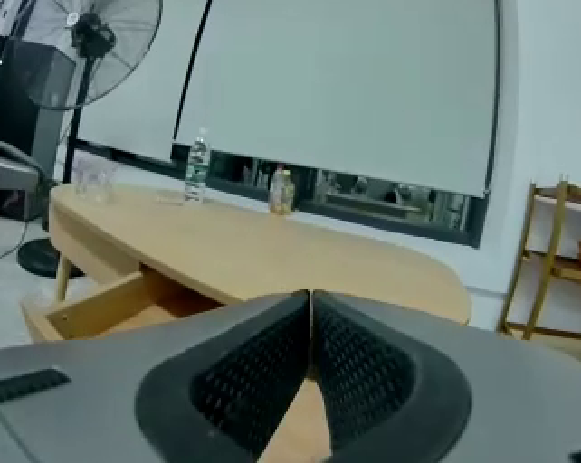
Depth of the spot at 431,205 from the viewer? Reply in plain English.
The camera is separated from the spot at 431,205 by 120.7 centimeters.
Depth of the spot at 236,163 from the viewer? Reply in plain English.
The camera is separated from the spot at 236,163 by 154.3 centimeters.
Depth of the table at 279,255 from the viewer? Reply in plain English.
The camera is separated from the table at 279,255 by 51.0 centimeters.
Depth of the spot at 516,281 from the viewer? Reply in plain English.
The camera is separated from the spot at 516,281 by 79.8 centimeters.
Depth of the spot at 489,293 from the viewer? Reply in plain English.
The camera is separated from the spot at 489,293 by 86.9 centimeters.
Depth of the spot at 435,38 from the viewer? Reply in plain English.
The camera is separated from the spot at 435,38 by 93.7 centimeters.
